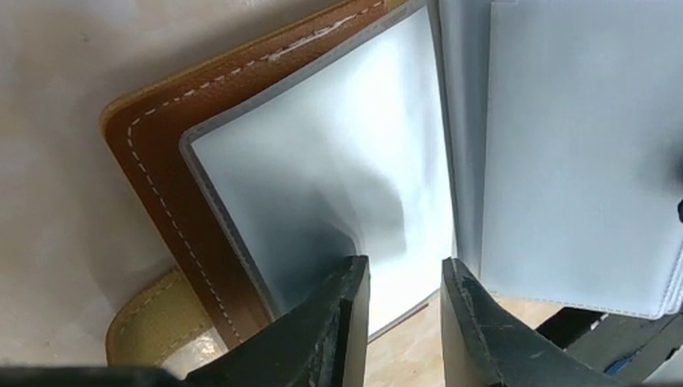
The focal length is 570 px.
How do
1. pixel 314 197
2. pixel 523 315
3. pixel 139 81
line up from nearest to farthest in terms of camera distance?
pixel 139 81 < pixel 314 197 < pixel 523 315

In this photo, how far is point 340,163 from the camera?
128 millimetres

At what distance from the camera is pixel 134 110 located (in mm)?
97

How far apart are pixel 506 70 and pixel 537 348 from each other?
0.219ft

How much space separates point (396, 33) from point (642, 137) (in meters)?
0.060

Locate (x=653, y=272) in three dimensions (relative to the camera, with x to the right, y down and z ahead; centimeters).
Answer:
(8.3, 2.1, 14.2)

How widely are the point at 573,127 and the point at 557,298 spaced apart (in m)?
0.057

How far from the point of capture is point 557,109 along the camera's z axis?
12.5 centimetres

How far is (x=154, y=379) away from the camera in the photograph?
37mm

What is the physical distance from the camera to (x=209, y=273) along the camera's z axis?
0.397 feet

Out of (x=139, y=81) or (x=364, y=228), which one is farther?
(x=364, y=228)

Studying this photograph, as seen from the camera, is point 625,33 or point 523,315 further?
point 523,315

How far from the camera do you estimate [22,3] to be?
3.46 inches

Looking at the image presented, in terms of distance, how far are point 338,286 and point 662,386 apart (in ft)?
0.295

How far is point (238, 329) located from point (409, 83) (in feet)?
0.226

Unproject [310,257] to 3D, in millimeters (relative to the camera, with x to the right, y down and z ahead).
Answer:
(-7, 15, 135)

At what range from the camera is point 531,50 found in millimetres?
120

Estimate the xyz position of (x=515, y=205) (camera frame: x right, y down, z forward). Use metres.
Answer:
(0.046, 0.003, 0.146)

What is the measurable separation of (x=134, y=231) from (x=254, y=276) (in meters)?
0.026

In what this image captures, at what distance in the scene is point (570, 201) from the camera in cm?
13.8

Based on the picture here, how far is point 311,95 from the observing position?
115mm

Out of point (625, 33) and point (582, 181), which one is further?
point (582, 181)

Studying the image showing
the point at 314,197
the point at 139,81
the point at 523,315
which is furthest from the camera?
the point at 523,315
